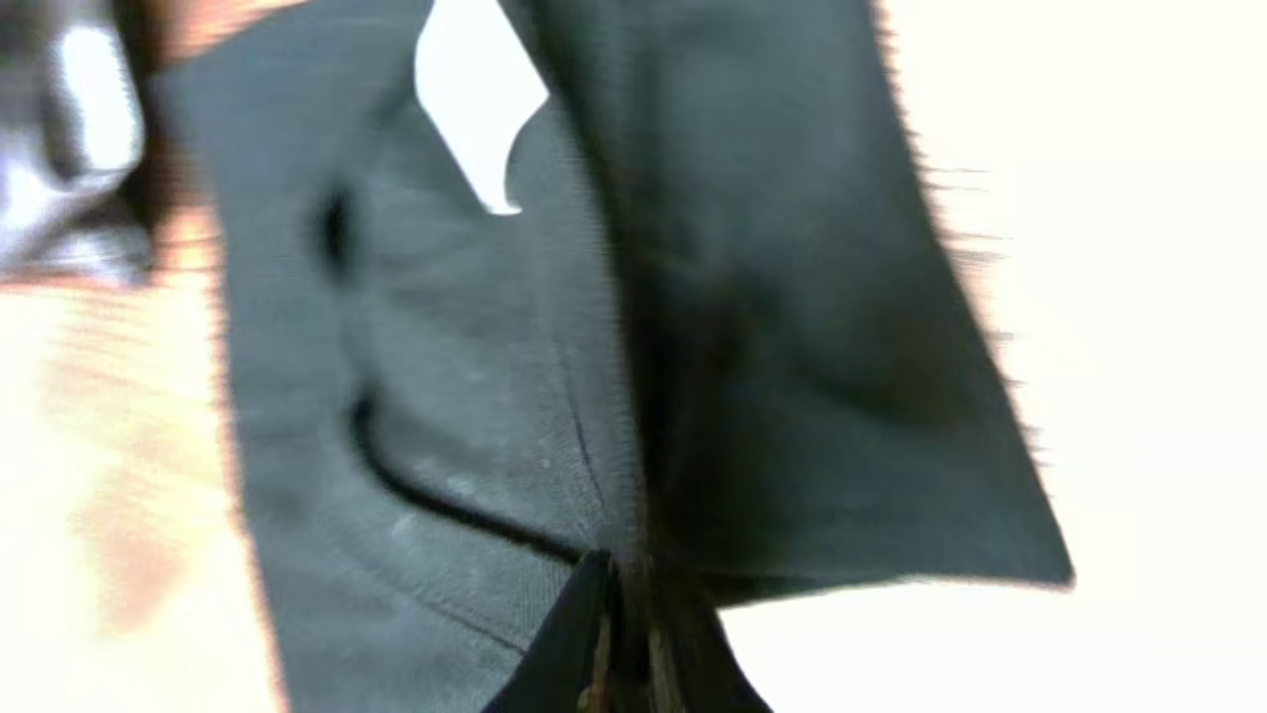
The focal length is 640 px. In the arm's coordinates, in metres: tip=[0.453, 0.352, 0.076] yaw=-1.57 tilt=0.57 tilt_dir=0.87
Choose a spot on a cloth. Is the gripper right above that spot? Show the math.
Cloth: pixel (654, 373)
Where the gripper would land: (761, 472)
Gap right in the image ≈ -0.031 m
Gap up in the image ≈ 0.024 m
Image right, in the arm's axes = (cos(yaw), sin(yaw)) = (cos(-1.57), sin(-1.57)) = (0.001, -1.000)
Image up, in the arm's axes = (-sin(yaw), cos(yaw)) = (1.000, 0.001)
Move = gap right × image right + gap up × image up = -0.031 × (0.001, -1.000) + 0.024 × (1.000, 0.001) = (0.024, 0.031) m
Goal = tip + move = (0.453, 0.352) + (0.024, 0.031) = (0.477, 0.383) m
Length of the move = √(0.024² + 0.031²) = 0.039 m
Lined up (within 0.02 m)? 0.039 ≥ 0.02, so no
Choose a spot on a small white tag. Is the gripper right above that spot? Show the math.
Small white tag: pixel (482, 90)
Where the gripper would land: (761, 472)
Gap right in the image ≈ -0.089 m
Gap up in the image ≈ 0.108 m
Image right, in the arm's axes = (cos(yaw), sin(yaw)) = (cos(-1.57), sin(-1.57)) = (0.001, -1.000)
Image up, in the arm's axes = (-sin(yaw), cos(yaw)) = (1.000, 0.001)
Move = gap right × image right + gap up × image up = -0.089 × (0.001, -1.000) + 0.108 × (1.000, 0.001) = (0.108, 0.089) m
Goal = tip + move = (0.453, 0.352) + (0.108, 0.089) = (0.561, 0.441) m
Length of the move = √(0.108² + 0.089²) = 0.140 m
Lined up (within 0.02 m)? 0.140 ≥ 0.02, so no
